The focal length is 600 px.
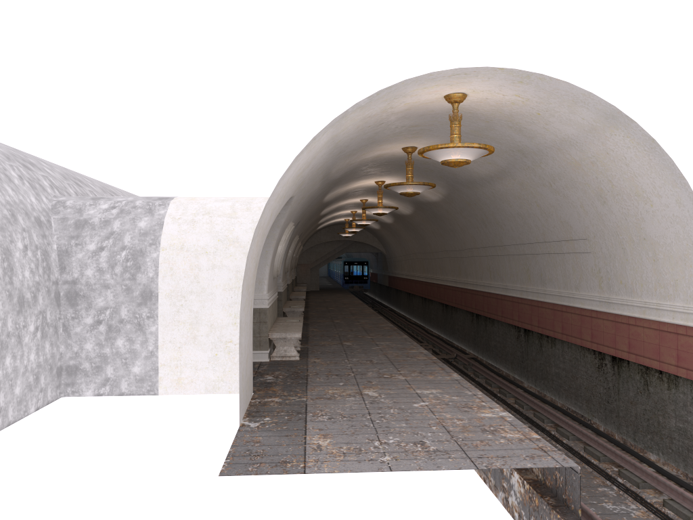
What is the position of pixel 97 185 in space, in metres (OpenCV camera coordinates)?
(-5.22, -1.55, 12.57)

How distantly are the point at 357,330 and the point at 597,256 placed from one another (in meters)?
7.26

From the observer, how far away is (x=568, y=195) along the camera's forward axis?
388 inches

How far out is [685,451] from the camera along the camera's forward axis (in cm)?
788

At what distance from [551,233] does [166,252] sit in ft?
23.2

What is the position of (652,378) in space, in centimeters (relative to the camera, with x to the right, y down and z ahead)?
(441, 171, 864)

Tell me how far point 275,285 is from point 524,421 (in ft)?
19.8

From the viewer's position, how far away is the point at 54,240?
27.0 feet

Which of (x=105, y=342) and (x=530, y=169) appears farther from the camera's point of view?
(x=530, y=169)

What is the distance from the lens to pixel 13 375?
679 cm

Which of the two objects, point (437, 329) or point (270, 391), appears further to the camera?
point (437, 329)

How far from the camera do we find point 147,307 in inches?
322

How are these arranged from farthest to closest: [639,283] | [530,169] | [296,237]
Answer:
[296,237] → [530,169] → [639,283]

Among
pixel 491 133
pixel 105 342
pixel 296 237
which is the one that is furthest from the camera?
pixel 296 237

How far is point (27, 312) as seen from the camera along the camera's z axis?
7139 millimetres

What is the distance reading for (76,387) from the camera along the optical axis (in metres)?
8.12

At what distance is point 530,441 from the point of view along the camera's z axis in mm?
6006

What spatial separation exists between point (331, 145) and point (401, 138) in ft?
8.54

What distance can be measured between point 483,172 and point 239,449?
8160 millimetres

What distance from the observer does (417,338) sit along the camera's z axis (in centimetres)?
2236

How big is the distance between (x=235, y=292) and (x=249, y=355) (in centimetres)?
99

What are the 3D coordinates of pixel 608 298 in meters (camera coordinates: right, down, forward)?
(4.21, 0.63, 9.65)
